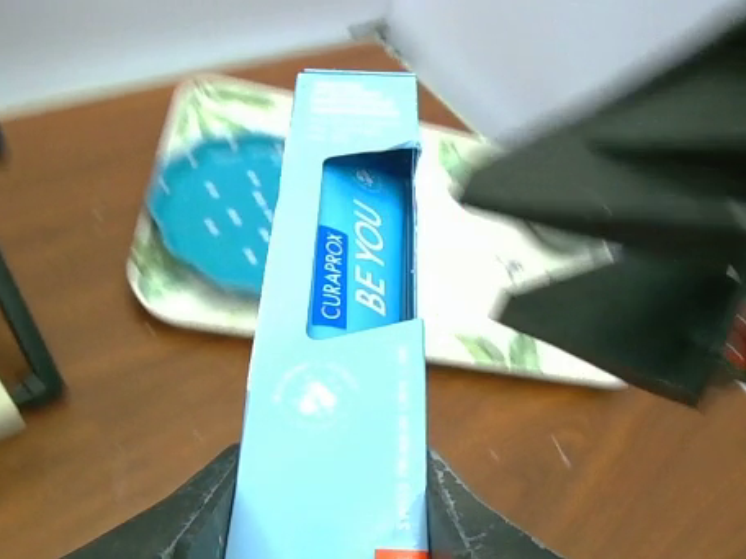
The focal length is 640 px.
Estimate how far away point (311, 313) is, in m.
0.15
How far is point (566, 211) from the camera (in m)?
0.16
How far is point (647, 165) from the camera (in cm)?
15.7
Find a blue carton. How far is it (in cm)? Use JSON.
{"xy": [329, 540], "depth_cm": 11.5}
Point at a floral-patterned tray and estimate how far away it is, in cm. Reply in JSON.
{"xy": [475, 254], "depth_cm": 61.6}
